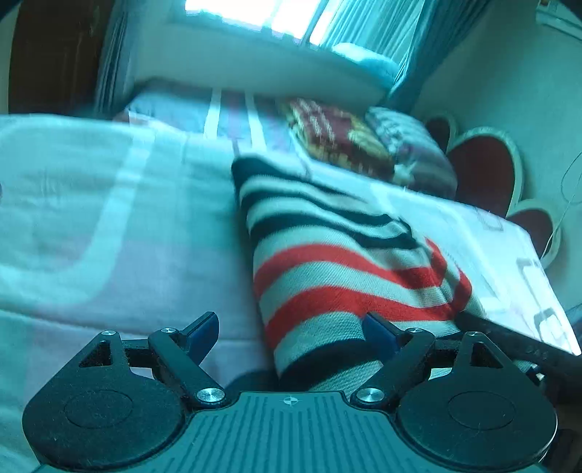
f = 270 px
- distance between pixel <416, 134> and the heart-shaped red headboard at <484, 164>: 511 millimetres.
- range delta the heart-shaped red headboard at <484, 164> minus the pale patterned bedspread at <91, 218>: 1164 millimetres.
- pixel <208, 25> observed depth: 1097 millimetres.
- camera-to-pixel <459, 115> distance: 1497 millimetres.
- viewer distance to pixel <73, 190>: 174 millimetres.
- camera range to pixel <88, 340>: 117 millimetres.
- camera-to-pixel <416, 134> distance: 1356 millimetres.
